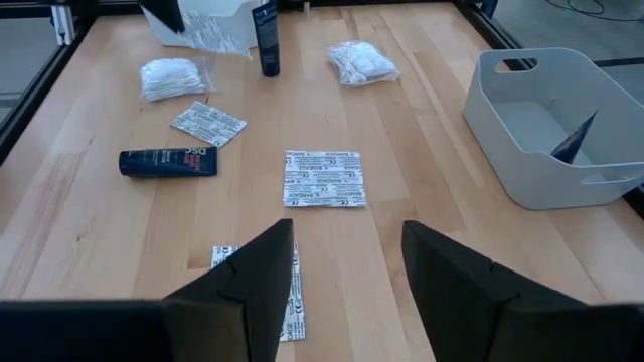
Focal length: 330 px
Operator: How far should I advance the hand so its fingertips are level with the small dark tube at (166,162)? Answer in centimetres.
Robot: Around 25.3 cm
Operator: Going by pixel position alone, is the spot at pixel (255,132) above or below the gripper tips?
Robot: Above
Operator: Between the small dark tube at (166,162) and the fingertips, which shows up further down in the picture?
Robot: The fingertips
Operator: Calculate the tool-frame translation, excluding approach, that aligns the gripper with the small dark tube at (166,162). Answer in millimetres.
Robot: Left: 183 mm / down: 54 mm
